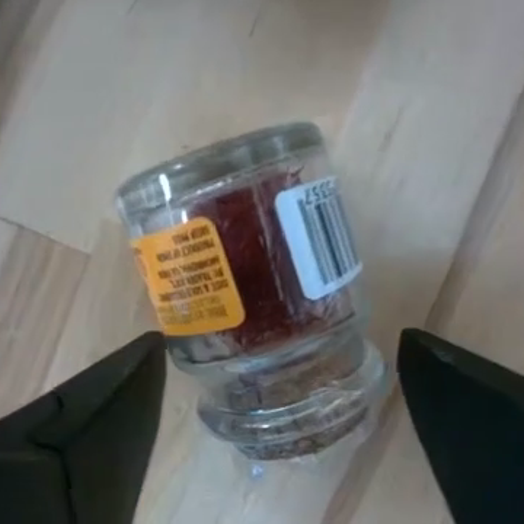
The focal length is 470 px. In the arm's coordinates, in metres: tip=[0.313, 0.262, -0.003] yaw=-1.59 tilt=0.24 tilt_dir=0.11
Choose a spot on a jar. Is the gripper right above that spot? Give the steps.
Jar: pixel (235, 219)
Spot straight below the gripper: (285, 348)
Error right in the image ≈ -0.010 m
Error up in the image ≈ 0.030 m
Image right, in the arm's axes = (cos(yaw), sin(yaw)) = (cos(-1.59), sin(-1.59)) = (-0.019, -1.000)
Image up, in the arm's axes = (-sin(yaw), cos(yaw)) = (1.000, -0.019)
Move = error right · image right + error up · image up = -0.010 · (-0.019, -1.000) + 0.030 · (1.000, -0.019) = (0.030, 0.009) m
Goal = tip + move = (0.313, 0.262) + (0.030, 0.009) = (0.343, 0.271) m
Length of the move = √(0.030² + 0.009²) = 0.031 m
Lined up (within 0.02 m)? 0.031 ≥ 0.02, so no
